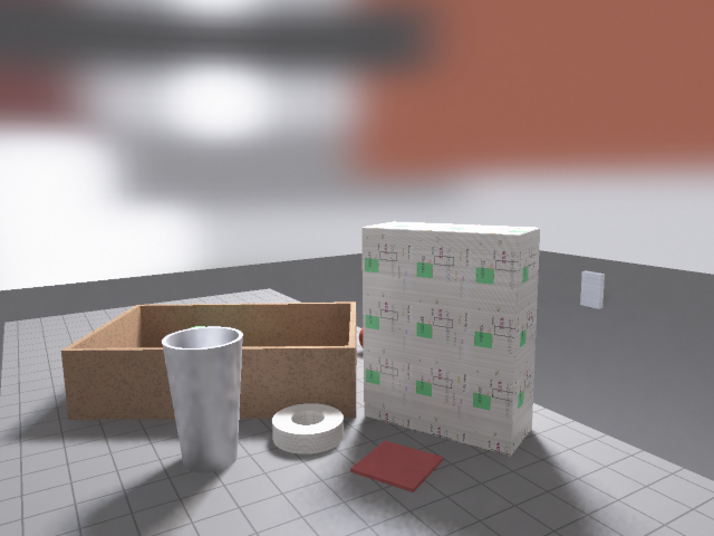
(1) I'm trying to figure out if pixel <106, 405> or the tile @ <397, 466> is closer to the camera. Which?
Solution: tile @ <397, 466>
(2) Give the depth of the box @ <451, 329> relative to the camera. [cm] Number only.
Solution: 50.9
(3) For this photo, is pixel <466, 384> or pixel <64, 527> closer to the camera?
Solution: pixel <64, 527>
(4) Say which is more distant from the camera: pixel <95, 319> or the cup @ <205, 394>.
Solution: pixel <95, 319>
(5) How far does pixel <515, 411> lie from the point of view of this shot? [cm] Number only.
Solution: 49.8
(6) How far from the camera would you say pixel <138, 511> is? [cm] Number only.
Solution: 41.8
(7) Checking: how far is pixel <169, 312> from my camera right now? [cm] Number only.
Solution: 75.6
